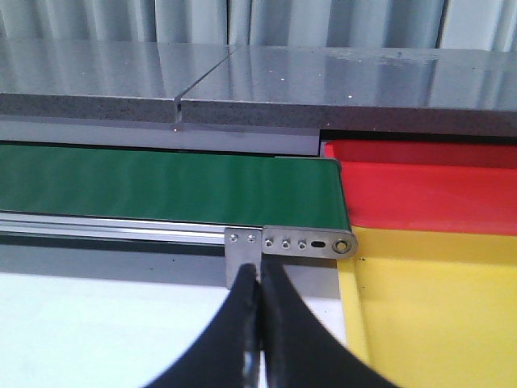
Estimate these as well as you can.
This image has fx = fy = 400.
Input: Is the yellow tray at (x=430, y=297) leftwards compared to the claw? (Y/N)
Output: N
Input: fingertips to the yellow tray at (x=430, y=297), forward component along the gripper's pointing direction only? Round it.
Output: 21 centimeters
